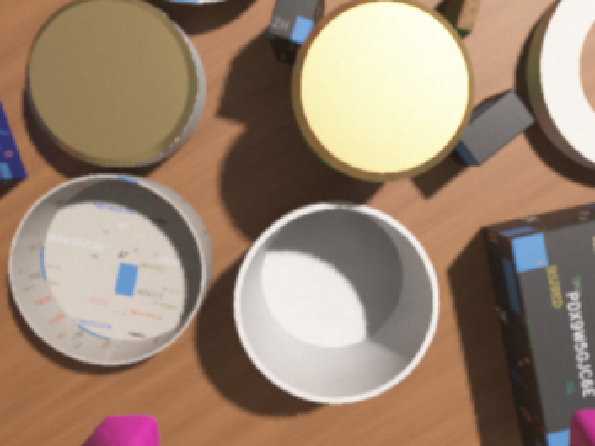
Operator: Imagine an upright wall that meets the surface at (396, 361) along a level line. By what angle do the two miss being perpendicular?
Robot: approximately 88 degrees
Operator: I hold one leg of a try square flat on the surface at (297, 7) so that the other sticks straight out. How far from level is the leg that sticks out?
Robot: approximately 90 degrees
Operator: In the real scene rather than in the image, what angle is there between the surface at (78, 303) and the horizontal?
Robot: approximately 0 degrees
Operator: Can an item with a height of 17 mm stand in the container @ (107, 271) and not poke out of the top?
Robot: yes
